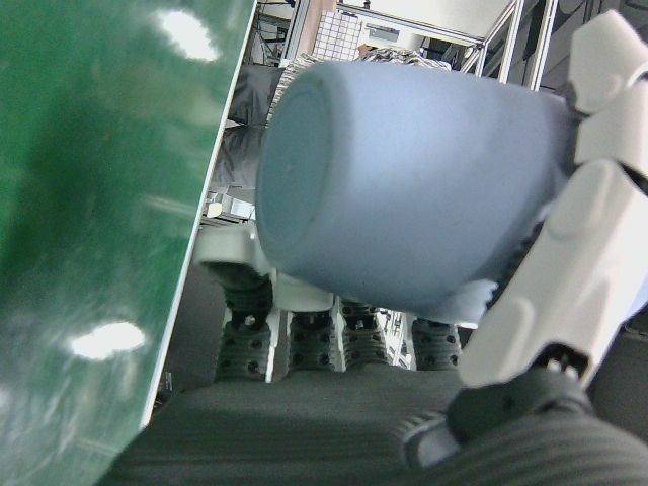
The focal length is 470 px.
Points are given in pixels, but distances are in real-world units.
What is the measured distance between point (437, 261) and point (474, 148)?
0.139 ft

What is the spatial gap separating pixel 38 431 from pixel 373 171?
0.500 feet

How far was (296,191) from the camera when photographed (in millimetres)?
182

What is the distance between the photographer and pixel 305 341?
198 mm

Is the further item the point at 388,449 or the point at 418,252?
the point at 418,252

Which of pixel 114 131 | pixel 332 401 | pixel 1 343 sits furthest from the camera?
pixel 114 131

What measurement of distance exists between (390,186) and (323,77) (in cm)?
5.0

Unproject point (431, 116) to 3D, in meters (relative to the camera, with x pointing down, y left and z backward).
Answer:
(-0.045, -0.037, -0.164)

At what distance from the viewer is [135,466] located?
107mm

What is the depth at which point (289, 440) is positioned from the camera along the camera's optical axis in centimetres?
10.8

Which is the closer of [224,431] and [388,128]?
[224,431]

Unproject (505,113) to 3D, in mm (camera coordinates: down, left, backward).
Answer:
(-37, -50, -131)

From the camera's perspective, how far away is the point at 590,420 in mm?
93

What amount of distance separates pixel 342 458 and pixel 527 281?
0.06 m

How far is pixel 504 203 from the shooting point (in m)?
0.12

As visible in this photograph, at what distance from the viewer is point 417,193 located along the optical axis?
16.2 cm

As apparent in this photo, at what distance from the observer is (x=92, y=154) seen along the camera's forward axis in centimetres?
16.7

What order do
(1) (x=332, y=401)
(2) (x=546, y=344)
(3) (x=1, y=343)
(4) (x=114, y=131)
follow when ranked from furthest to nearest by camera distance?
(4) (x=114, y=131), (3) (x=1, y=343), (1) (x=332, y=401), (2) (x=546, y=344)

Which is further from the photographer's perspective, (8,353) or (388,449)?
(8,353)

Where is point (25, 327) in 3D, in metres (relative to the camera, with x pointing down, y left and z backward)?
(0.027, 0.098, -0.153)

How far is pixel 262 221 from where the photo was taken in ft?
0.59

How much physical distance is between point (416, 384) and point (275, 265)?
0.06 meters

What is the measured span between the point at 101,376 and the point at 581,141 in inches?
7.72
